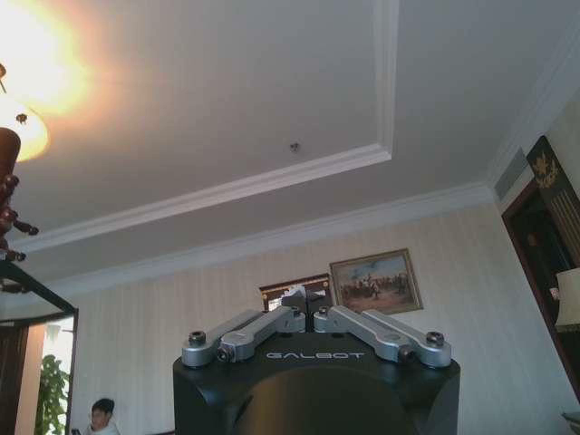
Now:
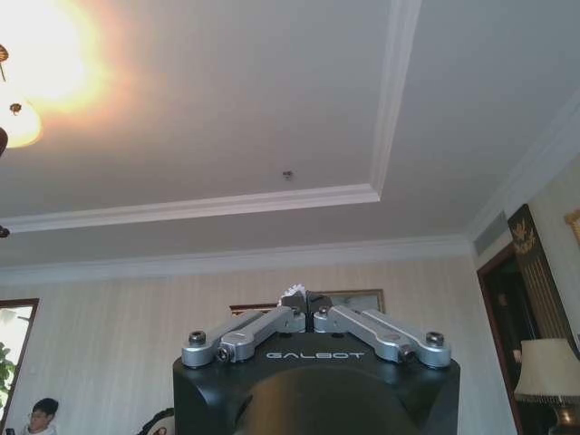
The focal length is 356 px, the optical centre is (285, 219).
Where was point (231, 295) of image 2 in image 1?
[259, 278]
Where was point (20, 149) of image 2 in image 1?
[35, 161]
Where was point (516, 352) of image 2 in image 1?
[552, 289]
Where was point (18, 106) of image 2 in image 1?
[24, 116]
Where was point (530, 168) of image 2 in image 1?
[543, 97]
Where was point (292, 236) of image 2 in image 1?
[309, 210]
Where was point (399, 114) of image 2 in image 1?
[397, 63]
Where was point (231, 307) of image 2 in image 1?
[261, 289]
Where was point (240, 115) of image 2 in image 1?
[238, 93]
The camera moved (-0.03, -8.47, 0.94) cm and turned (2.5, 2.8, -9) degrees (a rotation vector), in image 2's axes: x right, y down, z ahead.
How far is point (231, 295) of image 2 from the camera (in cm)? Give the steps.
Match in image 1: (259, 278)
Lens distortion: small
Corrected for the turn = (259, 278) rotated by (-2.5, -2.8, 9) degrees = (231, 288)
Parallax in y = 288 - 295 = -7 px, too small to triangulate
Depth by eye ≈ 384.2 cm
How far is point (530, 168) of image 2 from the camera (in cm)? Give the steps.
Match in image 1: (543, 97)
Lens distortion: small
Corrected for the turn = (543, 97) rotated by (-2.5, -2.8, 9) degrees = (529, 156)
Parallax in y = 156 - 168 = -12 px
Pixels from centre = 156 - 219 = -63 px
Depth = (focal length * move down - pixels from centre * move ahead) / parallax = (356 * (-8.47) - (-63) * 0.94) / (-12) = (-3015.32 - (-59.22)) / (-12) = -2956.1 / (-12) = 246.3 cm
